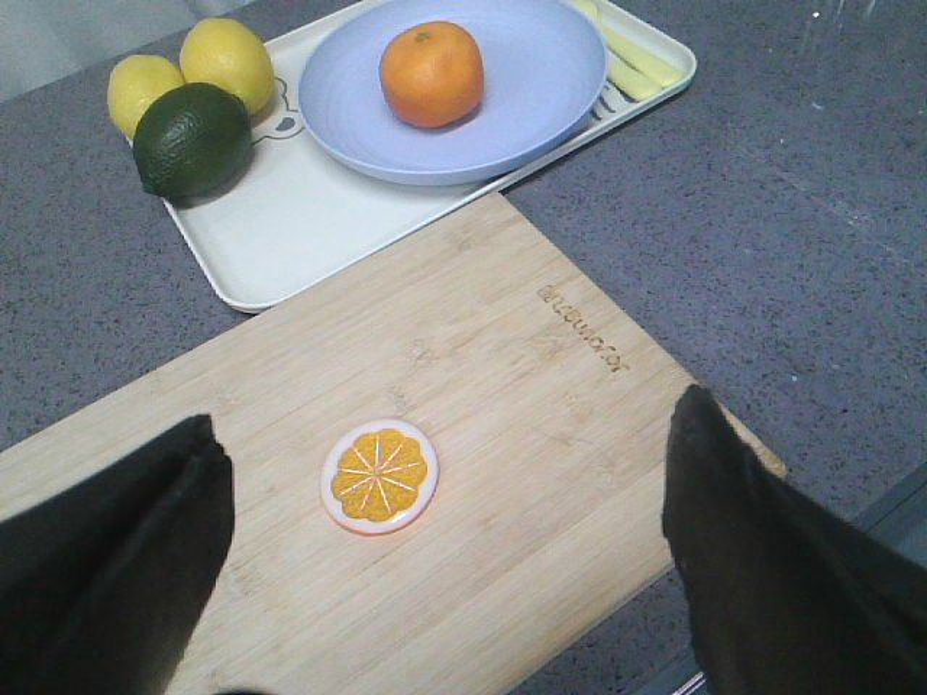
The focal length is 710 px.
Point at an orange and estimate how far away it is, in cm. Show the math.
Location: (432, 64)
Edges: (383, 87), (481, 62)
Span in pixels = √((481 - 383)² + (87 - 62)²) = 101 px
Physical span ≈ 6.8 cm
Depth = focal length × physical span / span in pixels = 710 × 6.8 / 101 = 47.8 cm
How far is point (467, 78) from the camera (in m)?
0.473
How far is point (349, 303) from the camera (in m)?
0.408
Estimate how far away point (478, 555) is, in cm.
31.4
